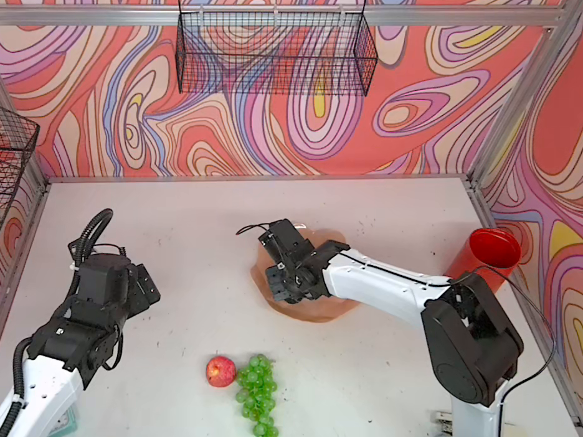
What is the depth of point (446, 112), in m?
1.140
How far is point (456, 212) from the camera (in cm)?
117.9
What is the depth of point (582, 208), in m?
0.896
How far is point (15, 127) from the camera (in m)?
0.875
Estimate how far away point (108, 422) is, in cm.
84.6
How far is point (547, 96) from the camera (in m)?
1.015
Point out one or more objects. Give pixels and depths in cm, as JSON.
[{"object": "green grape bunch", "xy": [255, 380], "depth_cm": 82.4}]
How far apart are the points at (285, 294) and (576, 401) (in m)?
0.632
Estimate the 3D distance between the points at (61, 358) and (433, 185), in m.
1.081
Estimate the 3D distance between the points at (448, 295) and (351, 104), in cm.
68.6
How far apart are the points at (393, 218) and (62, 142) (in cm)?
87.0
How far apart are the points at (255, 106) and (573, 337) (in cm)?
84.1
